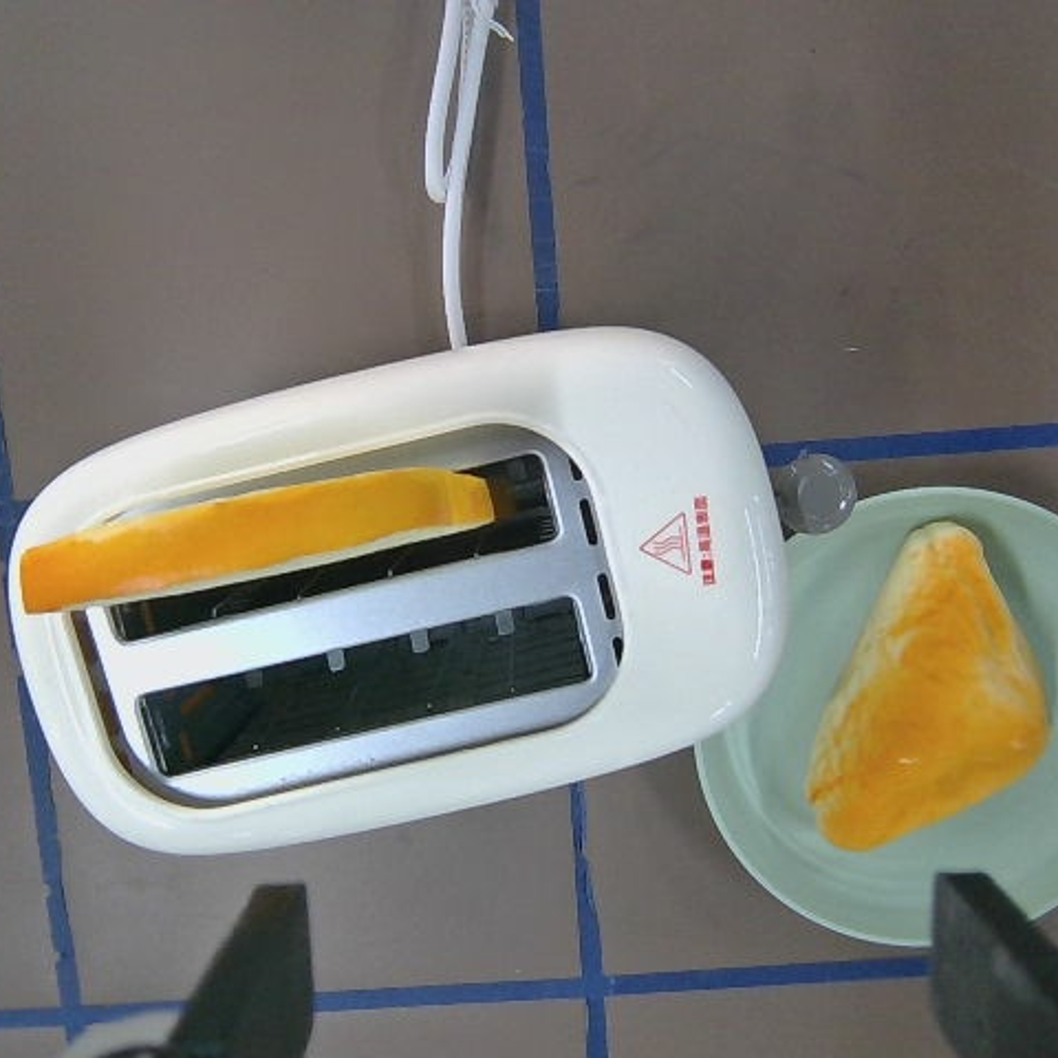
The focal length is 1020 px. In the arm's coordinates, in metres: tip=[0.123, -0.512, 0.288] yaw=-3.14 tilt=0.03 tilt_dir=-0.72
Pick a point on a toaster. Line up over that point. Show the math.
Toaster: pixel (556, 644)
Going straight down, the gripper lands at: (594, 701)
Offset right in the image ≈ -0.011 m
Offset up in the image ≈ 0.009 m
Image right, in the arm's axes = (cos(yaw), sin(yaw)) = (cos(-3.14), sin(-3.14)) = (-1.000, -0.002)
Image up, in the arm's axes = (-sin(yaw), cos(yaw)) = (0.002, -1.000)
Move = offset right * image right + offset up * image up = -0.011 * (-1.000, -0.002) + 0.009 * (0.002, -1.000) = (0.011, -0.009) m
New position = tip + move = (0.123, -0.512) + (0.011, -0.009) = (0.134, -0.521) m
Length of the move = sqrt(0.011^2 + (-0.009)^2) = 0.014 m
Already lined up (within 0.02 m)? 0.014 < 0.02, so yes
